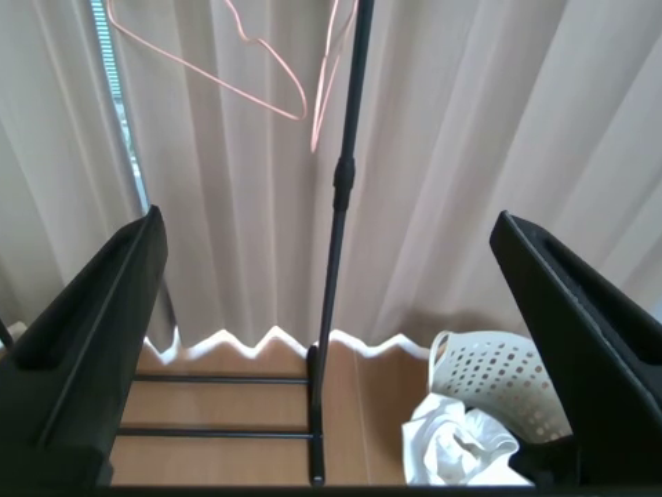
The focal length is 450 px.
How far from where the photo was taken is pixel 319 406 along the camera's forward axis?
4.163 feet

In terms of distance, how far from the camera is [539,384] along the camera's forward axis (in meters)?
1.213

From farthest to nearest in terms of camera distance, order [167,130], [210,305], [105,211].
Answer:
[210,305] → [105,211] → [167,130]

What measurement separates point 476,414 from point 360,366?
47.3 cm

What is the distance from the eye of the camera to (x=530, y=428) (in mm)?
1273

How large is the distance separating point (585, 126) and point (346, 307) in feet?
2.554

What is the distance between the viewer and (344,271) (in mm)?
1293

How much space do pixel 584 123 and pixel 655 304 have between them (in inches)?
28.91

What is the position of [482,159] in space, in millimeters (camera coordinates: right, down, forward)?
(324, -192, 996)

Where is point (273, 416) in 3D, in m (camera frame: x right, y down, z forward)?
(-0.166, 0.483, 1.281)

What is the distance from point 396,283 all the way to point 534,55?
0.644 m

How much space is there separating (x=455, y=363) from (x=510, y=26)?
791 mm

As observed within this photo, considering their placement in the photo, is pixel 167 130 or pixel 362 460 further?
pixel 362 460

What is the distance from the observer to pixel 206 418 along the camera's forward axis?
125.0 centimetres

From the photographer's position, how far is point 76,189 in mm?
981

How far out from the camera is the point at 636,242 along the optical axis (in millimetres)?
1212

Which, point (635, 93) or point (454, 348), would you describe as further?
point (454, 348)

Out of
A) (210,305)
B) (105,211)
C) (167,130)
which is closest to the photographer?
(167,130)

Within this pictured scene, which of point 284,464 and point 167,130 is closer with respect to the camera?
point 167,130

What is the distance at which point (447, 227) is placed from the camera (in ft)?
3.769

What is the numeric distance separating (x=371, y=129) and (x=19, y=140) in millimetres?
713

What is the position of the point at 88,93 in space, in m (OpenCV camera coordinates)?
(-0.447, -0.287, 0.795)

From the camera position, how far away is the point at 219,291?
1.278 meters
